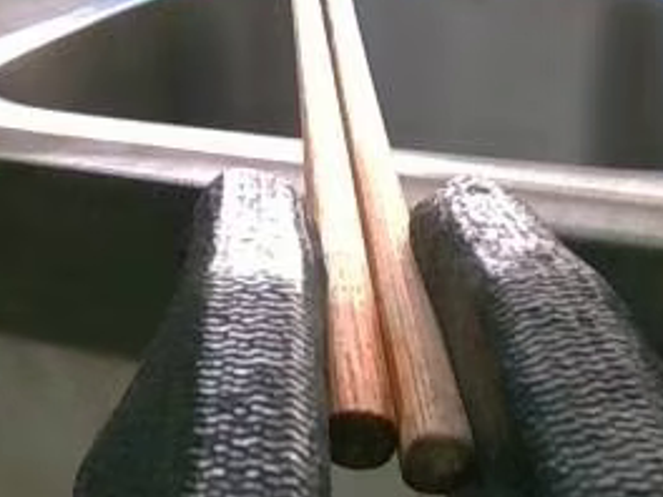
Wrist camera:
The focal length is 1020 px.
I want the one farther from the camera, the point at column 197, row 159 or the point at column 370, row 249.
The point at column 197, row 159.

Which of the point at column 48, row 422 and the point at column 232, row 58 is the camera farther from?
The point at column 232, row 58.

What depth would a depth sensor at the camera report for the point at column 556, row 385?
69 mm.

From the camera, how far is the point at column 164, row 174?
377 mm.

